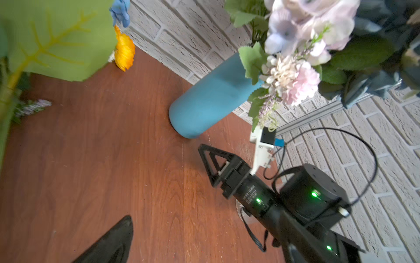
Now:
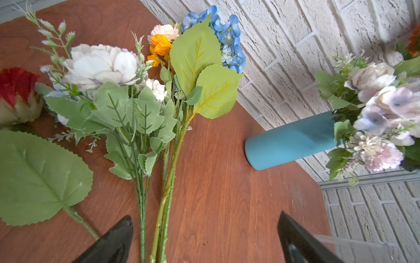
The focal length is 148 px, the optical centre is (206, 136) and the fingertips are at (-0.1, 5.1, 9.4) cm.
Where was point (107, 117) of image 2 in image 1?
out of view
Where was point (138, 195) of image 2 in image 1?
out of view
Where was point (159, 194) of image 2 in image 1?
out of view
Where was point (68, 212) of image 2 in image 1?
out of view
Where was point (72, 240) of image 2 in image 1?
out of view
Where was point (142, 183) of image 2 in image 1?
out of view
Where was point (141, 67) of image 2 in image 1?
out of view
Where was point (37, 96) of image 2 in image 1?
out of view
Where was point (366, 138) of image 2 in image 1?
[278, 61]
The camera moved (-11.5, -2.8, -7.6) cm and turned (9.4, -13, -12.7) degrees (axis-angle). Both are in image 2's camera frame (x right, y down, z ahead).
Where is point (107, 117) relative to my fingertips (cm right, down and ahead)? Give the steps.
Match in image 1: out of view, so can't triangulate
Estimated depth ≈ 16.9 cm
Right of the camera = (x - centre x) · depth / focal length = (107 - 206) · 16.9 / 148 = -11.3 cm
Down from the camera = (y - centre y) · depth / focal length = (117 - 136) · 16.9 / 148 = -2.2 cm
From the fingertips = (right, down, depth) - fingertips = (-11.3, -2.2, 16.9) - (-0.1, 5.1, 9.4) = (-11.2, -7.3, 7.5) cm
Is that point where the fingertips would close? no
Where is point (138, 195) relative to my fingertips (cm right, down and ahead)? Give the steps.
Match in image 1: out of view, so can't triangulate
Estimated depth ≈ 20.1 cm
Right of the camera ≈ -9.2 cm
Down from the camera ≈ 7.4 cm
From the fingertips = (right, down, depth) - fingertips = (-9.2, 7.4, 20.1) - (-0.1, 5.1, 9.4) = (-9.1, 2.3, 10.7) cm
Is that point where the fingertips would close? no
